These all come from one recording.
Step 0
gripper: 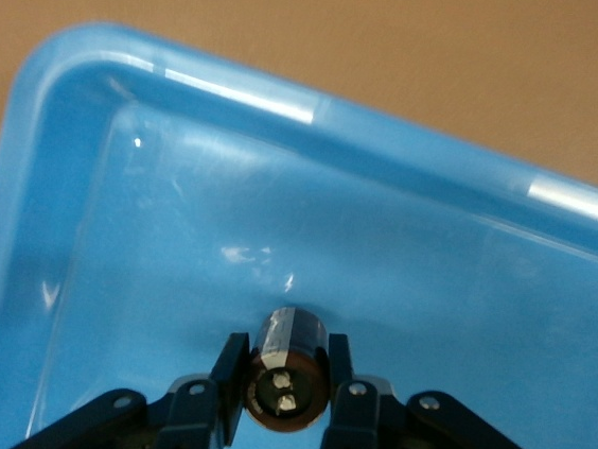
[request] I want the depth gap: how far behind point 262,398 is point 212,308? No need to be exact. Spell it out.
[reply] two inches
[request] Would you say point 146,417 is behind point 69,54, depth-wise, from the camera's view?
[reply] nope
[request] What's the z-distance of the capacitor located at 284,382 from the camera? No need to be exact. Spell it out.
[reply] five inches
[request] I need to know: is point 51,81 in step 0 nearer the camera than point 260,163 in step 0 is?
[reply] yep
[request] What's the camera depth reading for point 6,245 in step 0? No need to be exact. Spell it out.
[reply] six inches
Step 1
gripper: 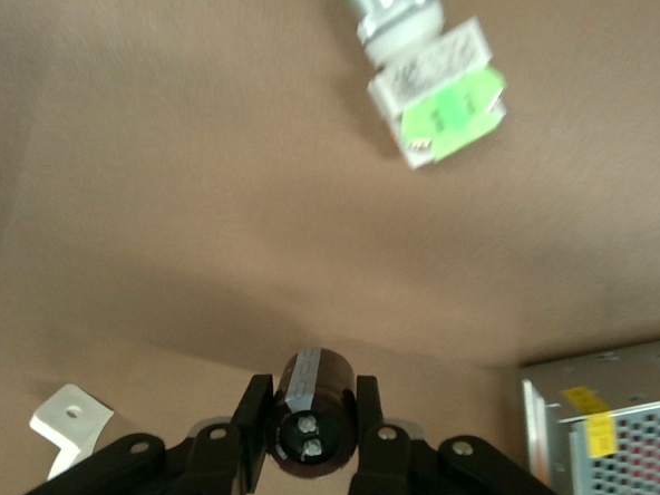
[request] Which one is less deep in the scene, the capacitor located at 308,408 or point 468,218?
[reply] the capacitor located at 308,408
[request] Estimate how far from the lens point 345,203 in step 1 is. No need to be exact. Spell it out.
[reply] seven inches
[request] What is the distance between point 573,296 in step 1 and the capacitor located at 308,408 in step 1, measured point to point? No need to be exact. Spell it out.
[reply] five inches
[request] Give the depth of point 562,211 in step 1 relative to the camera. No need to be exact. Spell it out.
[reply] seven inches
